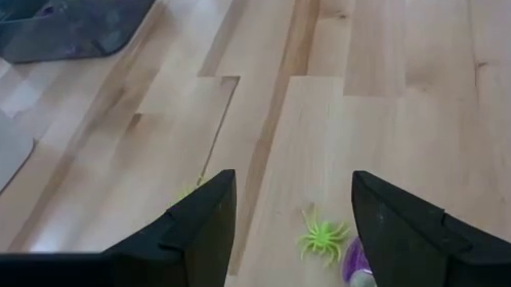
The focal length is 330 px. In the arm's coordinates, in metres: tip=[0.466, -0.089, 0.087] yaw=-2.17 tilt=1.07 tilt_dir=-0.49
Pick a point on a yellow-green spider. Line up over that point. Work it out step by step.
Yellow-green spider: at (324, 238)
Going straight down, the gripper lands at: (318, 269)
Error right in the picture ≈ 0.004 m
Error up in the picture ≈ 0.015 m
Picture right, in the arm's axes = (cos(yaw), sin(yaw)) = (cos(-2.17), sin(-2.17)) = (-0.564, -0.826)
Picture up, in the arm's axes = (-sin(yaw), cos(yaw)) = (0.826, -0.564)
Move = error right × picture right + error up × picture up = 0.004 × (-0.564, -0.826) + 0.015 × (0.826, -0.564) = (0.010, -0.012) m
New position = tip + move = (0.466, -0.089) + (0.010, -0.012) = (0.476, -0.101) m
Length of the move = √(0.010² + (-0.012)²) = 0.016 m
Lined up to begin with (within 0.02 m)? 0.016 < 0.02, so yes
